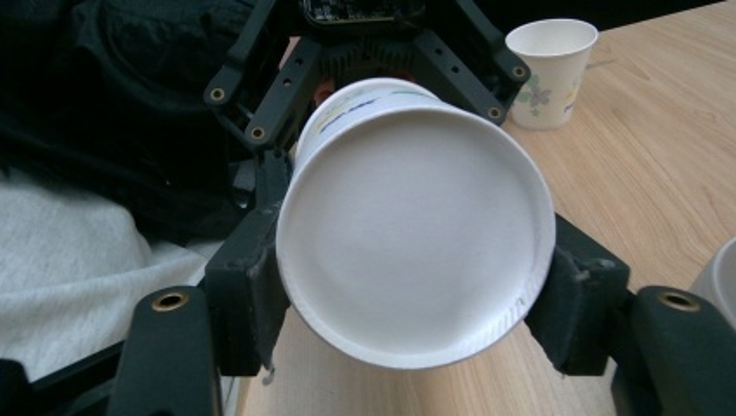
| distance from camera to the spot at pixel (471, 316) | 0.08 meters |
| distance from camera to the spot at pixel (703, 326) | 0.06 meters |
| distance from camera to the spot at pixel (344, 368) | 0.24 meters |
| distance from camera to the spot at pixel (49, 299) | 0.22 meters |
